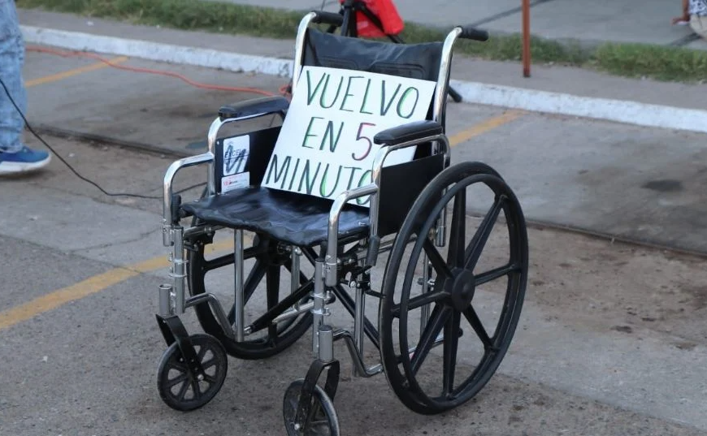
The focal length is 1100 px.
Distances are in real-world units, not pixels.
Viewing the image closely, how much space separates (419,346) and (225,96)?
4906 mm

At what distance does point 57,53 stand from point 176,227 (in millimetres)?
6900

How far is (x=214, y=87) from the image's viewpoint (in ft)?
27.9

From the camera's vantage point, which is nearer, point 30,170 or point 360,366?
point 360,366

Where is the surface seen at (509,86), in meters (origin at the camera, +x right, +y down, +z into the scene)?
(1.10, -0.92, 7.75)

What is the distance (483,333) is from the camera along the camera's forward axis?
392 centimetres

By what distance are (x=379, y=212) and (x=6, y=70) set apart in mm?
3613

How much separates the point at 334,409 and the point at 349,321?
4.10ft

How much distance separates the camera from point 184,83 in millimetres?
8734

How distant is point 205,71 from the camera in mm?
9047

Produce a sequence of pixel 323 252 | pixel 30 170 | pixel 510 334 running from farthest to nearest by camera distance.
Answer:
pixel 30 170, pixel 510 334, pixel 323 252

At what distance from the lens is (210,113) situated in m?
7.82

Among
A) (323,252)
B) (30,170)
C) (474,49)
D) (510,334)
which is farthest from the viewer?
(474,49)

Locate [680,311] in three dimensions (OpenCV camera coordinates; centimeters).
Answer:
(135, 39, 456)

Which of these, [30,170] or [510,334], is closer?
[510,334]

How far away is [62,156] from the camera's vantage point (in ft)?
23.1

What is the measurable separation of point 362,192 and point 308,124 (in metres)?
0.79

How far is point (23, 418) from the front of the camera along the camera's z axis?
3883 millimetres

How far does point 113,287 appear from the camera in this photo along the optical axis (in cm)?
503

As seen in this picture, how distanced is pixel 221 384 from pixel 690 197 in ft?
9.70

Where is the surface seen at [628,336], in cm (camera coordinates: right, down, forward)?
(108, 47, 436)

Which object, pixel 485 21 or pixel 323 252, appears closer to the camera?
pixel 323 252

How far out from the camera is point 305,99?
413 cm
